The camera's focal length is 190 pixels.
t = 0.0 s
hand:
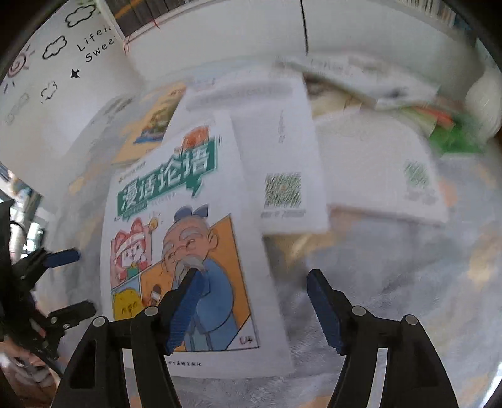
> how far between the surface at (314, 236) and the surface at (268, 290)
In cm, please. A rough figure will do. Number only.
4
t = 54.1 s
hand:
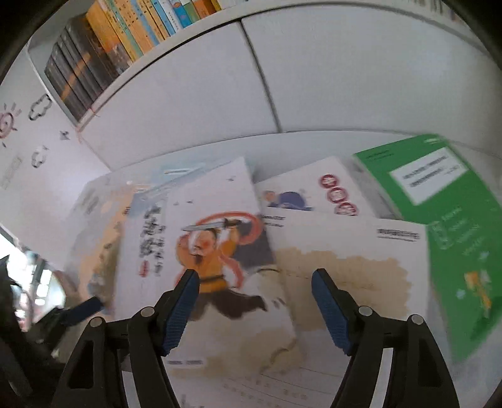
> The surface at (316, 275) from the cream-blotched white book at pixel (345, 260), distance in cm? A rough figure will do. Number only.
3
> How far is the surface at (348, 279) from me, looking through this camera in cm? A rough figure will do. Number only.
11
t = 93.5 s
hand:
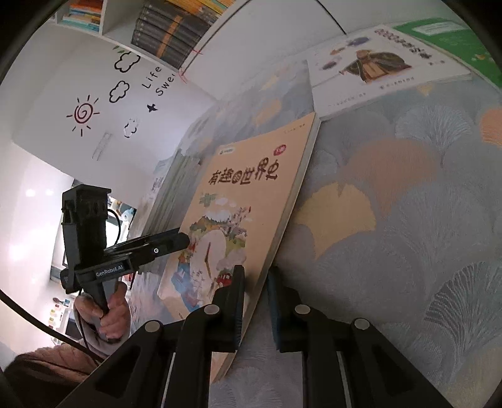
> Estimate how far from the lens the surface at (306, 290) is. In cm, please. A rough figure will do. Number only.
10
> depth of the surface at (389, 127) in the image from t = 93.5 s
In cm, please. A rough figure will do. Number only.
9
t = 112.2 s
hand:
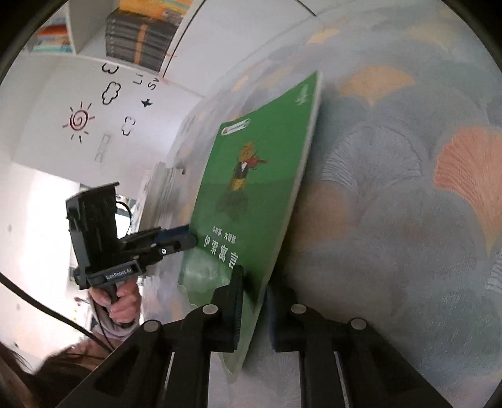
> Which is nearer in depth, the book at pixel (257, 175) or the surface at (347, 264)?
surface at (347, 264)
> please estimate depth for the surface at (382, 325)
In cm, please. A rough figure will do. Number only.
6
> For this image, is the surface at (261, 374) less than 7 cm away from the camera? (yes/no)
No.
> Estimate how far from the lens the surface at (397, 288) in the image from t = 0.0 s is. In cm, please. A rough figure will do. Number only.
8
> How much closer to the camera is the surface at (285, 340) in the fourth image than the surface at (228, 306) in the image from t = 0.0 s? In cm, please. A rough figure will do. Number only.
4
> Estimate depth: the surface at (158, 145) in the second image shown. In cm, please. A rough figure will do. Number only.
33
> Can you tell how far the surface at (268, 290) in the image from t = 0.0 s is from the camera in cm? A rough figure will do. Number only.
10
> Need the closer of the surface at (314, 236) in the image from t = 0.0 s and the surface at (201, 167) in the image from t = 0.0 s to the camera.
surface at (314, 236) in the image from t = 0.0 s
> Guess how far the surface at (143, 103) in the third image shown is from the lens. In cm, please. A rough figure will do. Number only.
128
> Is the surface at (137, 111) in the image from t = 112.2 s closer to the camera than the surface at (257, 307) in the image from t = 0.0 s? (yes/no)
No.
